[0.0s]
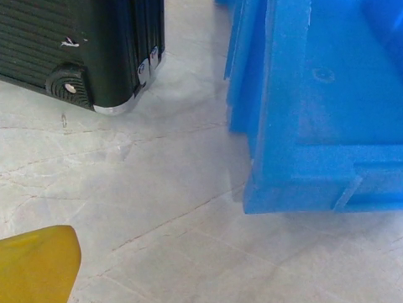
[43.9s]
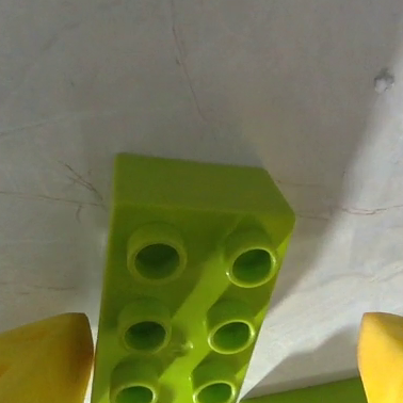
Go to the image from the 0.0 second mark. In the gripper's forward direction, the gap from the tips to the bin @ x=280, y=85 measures 4.2 centimeters.
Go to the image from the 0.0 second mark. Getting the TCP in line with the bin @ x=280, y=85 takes 1.4 centimeters to the right and 3.2 centimeters up.
